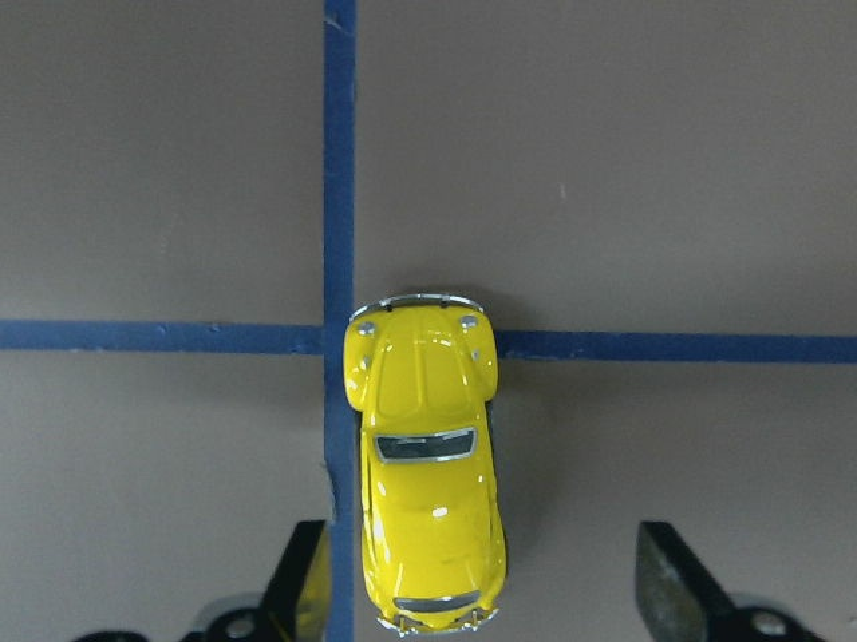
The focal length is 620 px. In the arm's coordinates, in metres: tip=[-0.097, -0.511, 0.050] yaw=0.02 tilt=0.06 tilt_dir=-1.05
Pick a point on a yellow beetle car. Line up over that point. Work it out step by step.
Yellow beetle car: pixel (421, 351)
Spot straight below the gripper: (474, 517)
Gap right in the picture ≈ -0.015 m
Gap up in the picture ≈ 0.046 m
Picture right, in the arm's axes = (cos(yaw), sin(yaw)) = (cos(0.02), sin(0.02)) = (1.000, 0.020)
Picture up, in the arm's axes = (-sin(yaw), cos(yaw)) = (-0.020, 1.000)
Move = gap right · picture right + gap up · picture up = -0.015 · (1.000, 0.020) + 0.046 · (-0.020, 1.000) = (-0.016, 0.046) m
New position = tip + move = (-0.097, -0.511) + (-0.016, 0.046) = (-0.113, -0.465) m
Length of the move = √((-0.016)² + 0.046²) = 0.049 m
Already lined up (within 0.02 m)? 0.049 ≥ 0.02, so no
